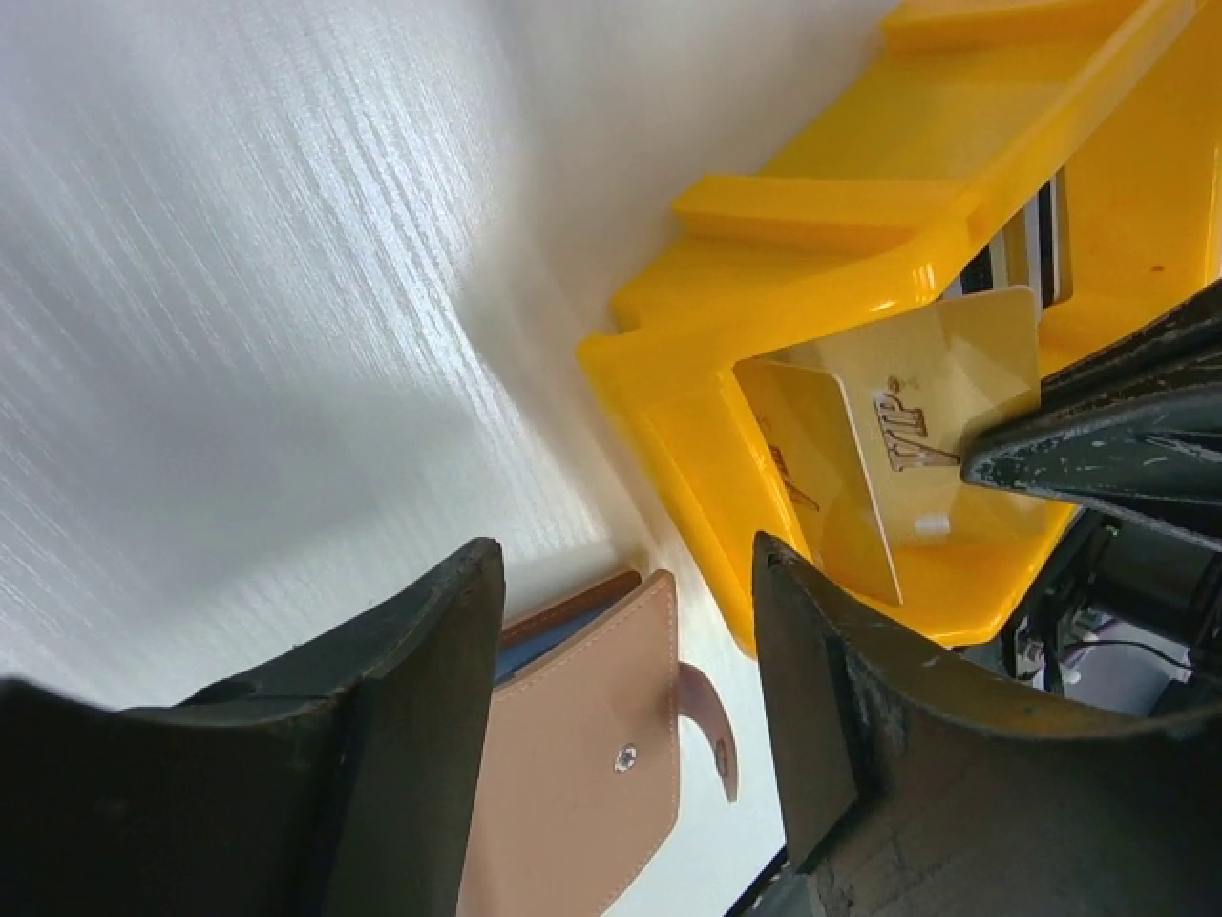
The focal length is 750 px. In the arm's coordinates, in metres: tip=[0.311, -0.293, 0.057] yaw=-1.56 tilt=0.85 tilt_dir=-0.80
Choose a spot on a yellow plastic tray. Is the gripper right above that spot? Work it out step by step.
Yellow plastic tray: pixel (986, 94)
Where the gripper would land: (514, 496)
Offset right in the picture ≈ 0.100 m
Offset up in the picture ≈ 0.090 m
Picture right, in the arm's axes = (cos(yaw), sin(yaw)) = (cos(-1.56), sin(-1.56)) = (0.011, -1.000)
Picture up, in the arm's axes = (-sin(yaw), cos(yaw)) = (1.000, 0.011)
Move = offset right × picture right + offset up × picture up = 0.100 × (0.011, -1.000) + 0.090 × (1.000, 0.011) = (0.091, -0.099) m
Target = tip + move = (0.311, -0.293) + (0.091, -0.099) = (0.402, -0.392) m
Length of the move = √(0.091² + (-0.099)²) = 0.134 m
Lined up (within 0.02 m)? 0.134 ≥ 0.02, so no
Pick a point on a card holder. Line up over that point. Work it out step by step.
Card holder: pixel (579, 774)
Where the gripper would land: (514, 496)
Offset right in the picture ≈ 0.008 m
Offset up in the picture ≈ -0.080 m
Picture right, in the arm's axes = (cos(yaw), sin(yaw)) = (cos(-1.56), sin(-1.56)) = (0.011, -1.000)
Picture up, in the arm's axes = (-sin(yaw), cos(yaw)) = (1.000, 0.011)
Move = offset right × picture right + offset up × picture up = 0.008 × (0.011, -1.000) + (-0.080) × (1.000, 0.011) = (-0.080, -0.009) m
Target = tip + move = (0.311, -0.293) + (-0.080, -0.009) = (0.231, -0.302) m
Length of the move = √((-0.080)² + (-0.009)²) = 0.081 m
Already lined up (within 0.02 m)? 0.081 ≥ 0.02, so no
